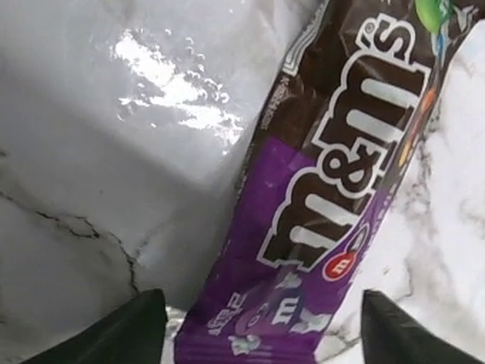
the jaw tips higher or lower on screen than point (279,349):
higher
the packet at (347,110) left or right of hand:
right
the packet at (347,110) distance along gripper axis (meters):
0.033
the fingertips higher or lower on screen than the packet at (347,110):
lower
